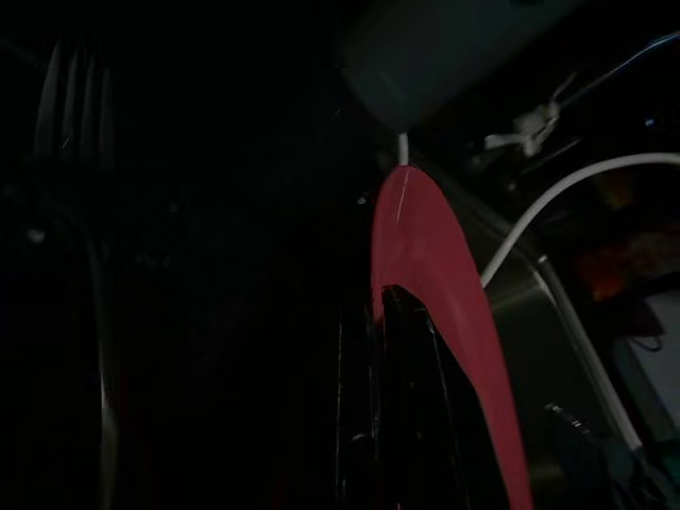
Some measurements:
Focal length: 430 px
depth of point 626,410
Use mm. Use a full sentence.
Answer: Point 626,410 lies at roughly 631 mm from the camera.
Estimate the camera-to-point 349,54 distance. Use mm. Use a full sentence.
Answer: The estimated depth of point 349,54 from the camera is 399 mm.
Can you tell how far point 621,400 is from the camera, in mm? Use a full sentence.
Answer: The z-distance from the camera to point 621,400 is 643 mm.
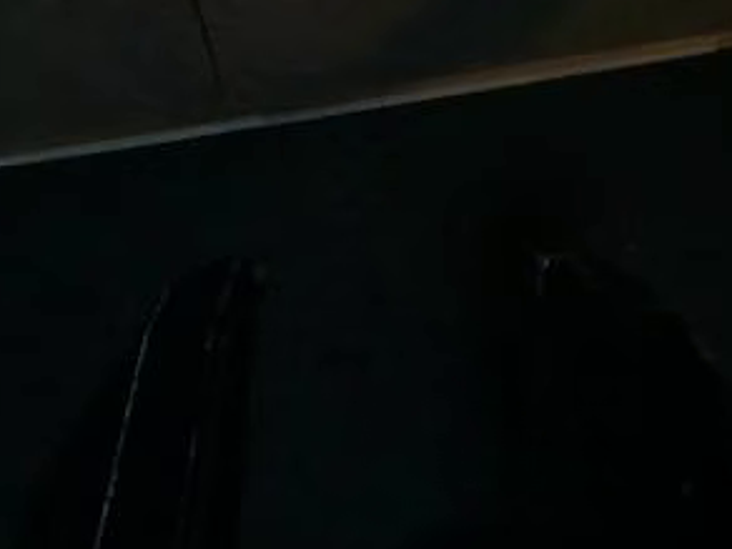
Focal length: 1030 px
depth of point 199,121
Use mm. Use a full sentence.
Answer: Point 199,121 lies at roughly 713 mm from the camera.
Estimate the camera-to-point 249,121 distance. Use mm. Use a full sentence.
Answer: The estimated depth of point 249,121 from the camera is 776 mm.
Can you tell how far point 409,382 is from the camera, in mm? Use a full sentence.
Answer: The z-distance from the camera to point 409,382 is 746 mm.
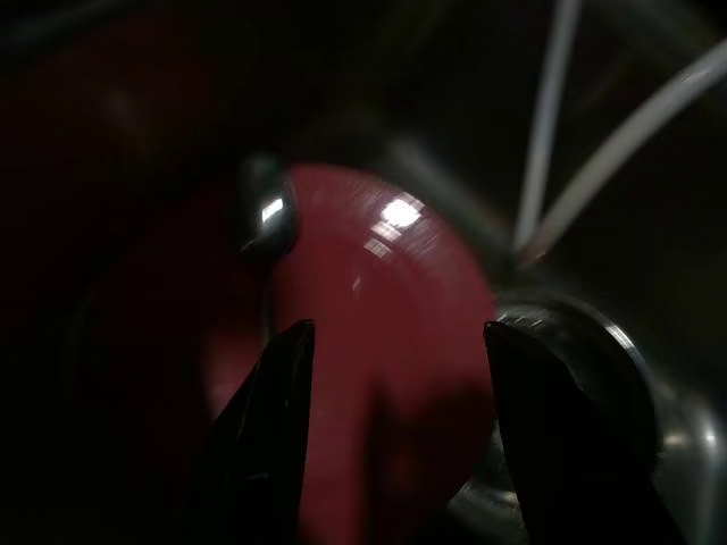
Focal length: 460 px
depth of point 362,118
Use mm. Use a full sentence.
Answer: Point 362,118 lies at roughly 368 mm from the camera.
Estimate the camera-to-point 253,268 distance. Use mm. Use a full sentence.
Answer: The estimated depth of point 253,268 from the camera is 264 mm.
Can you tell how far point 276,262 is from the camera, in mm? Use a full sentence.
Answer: The z-distance from the camera to point 276,262 is 267 mm.
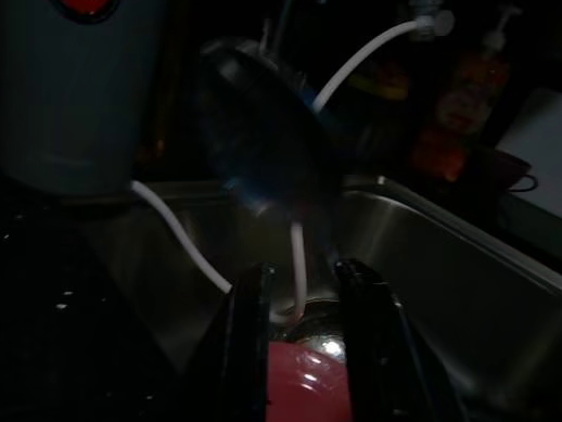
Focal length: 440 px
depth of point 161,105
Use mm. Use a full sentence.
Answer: Point 161,105 lies at roughly 448 mm from the camera.
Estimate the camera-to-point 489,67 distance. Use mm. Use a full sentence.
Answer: The estimated depth of point 489,67 from the camera is 681 mm.
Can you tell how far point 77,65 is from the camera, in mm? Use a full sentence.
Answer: The z-distance from the camera to point 77,65 is 322 mm.
